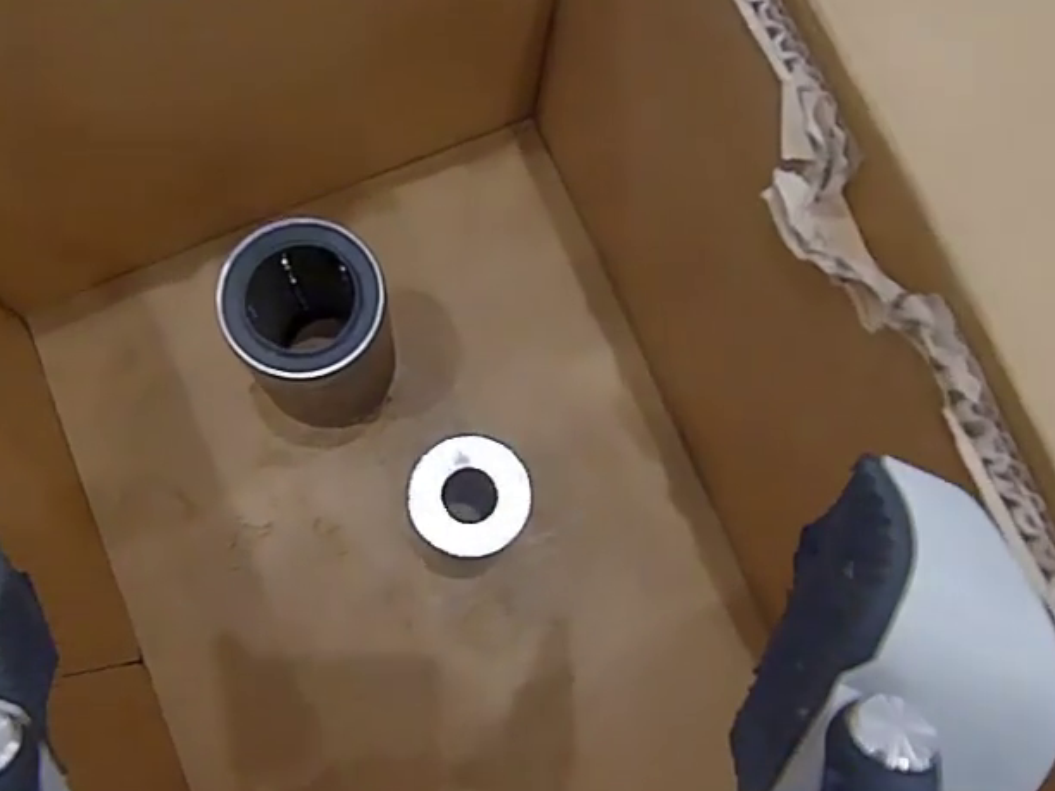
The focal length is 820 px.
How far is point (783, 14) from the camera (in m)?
0.171
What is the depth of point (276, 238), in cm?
24.9
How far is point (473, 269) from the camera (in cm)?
32.0
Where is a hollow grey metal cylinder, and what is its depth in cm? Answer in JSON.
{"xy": [304, 311], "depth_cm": 29.3}
